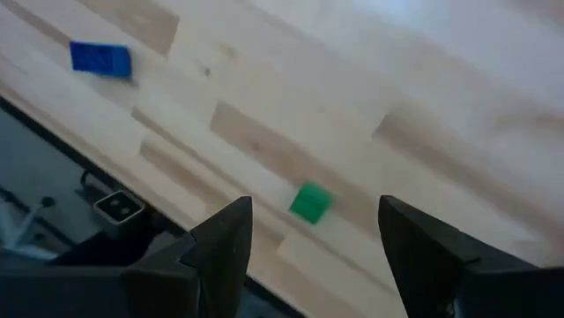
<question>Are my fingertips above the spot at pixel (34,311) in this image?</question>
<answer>Yep.</answer>
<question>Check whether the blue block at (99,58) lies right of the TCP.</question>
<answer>nope</answer>
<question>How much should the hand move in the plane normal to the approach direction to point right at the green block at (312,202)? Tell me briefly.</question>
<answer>Go 0.6 inches to the right and 3.4 inches down.</answer>
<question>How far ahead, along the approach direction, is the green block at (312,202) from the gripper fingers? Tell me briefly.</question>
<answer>About 6.3 inches, forward only.</answer>
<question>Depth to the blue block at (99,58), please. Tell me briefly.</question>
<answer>It's roughly 12.5 inches from the lens.</answer>
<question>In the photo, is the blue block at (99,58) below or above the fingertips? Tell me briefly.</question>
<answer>In the photo, the blue block at (99,58) is above the fingertips.</answer>
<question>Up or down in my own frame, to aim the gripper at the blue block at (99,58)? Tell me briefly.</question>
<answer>Shift up.</answer>
